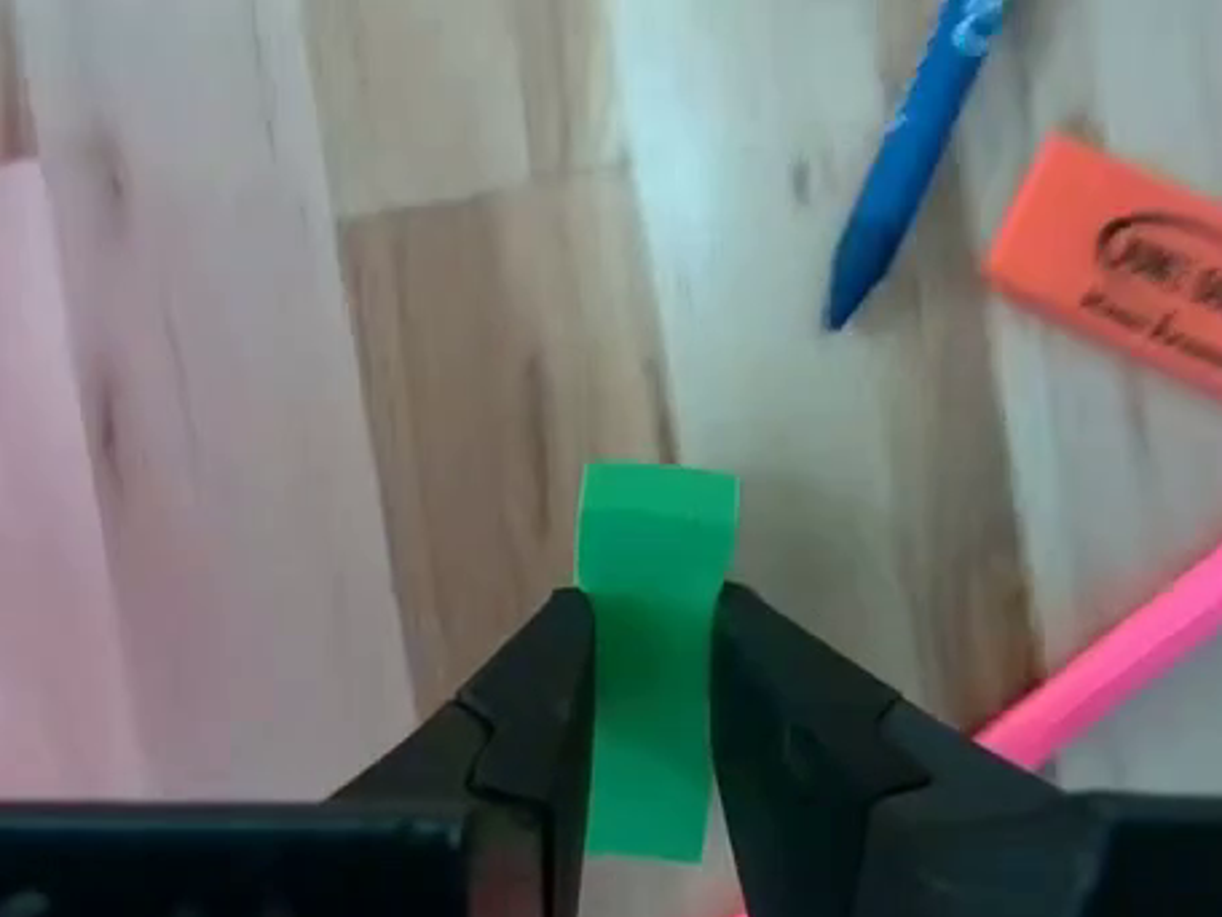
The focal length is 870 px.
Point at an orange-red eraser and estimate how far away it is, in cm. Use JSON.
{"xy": [1188, 248], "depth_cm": 10.8}
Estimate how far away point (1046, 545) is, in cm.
11.5
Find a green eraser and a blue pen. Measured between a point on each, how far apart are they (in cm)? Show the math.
Green eraser: at (652, 596), depth: about 9.8 cm
Blue pen: at (915, 140), depth: about 11.2 cm
Gap in the image plane: about 6.7 cm
Depth gap = 11.2 - 9.8 = 1.4 cm
Straight-line distance = sqrt(gap in the image plane^2 + depth gap^2) = sqrt(6.7^2 + 1.4^2) = 6.8 cm
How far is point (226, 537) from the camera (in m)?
0.128
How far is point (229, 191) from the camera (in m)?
0.127
